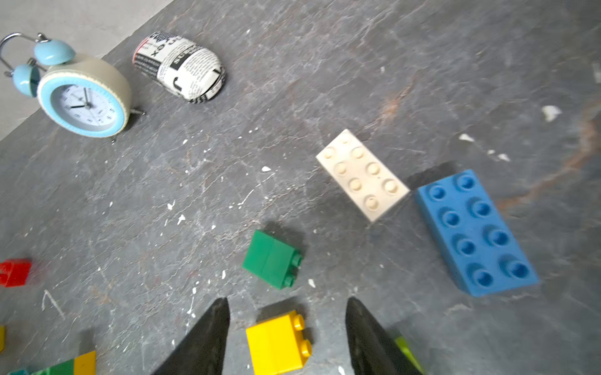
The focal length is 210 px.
The long blue brick seen at (475, 233): nearer than 200 millimetres to the end effector's fingertips? (Y/N)
Y.
Starting from the current fingertip position, how should the arm move in the gripper frame to reach the long white brick seen at (361, 174)? [millimeters]
51 millimetres to the right, 28 millimetres up and 79 millimetres forward to reach the long white brick seen at (361, 174).
Say whether the arm needs to shift left or right to align with the dark green brick seen at (271, 259).
left
Find the distance between the dark green brick seen at (271, 259) and the camera. [millimeters]
Depth: 168 millimetres.
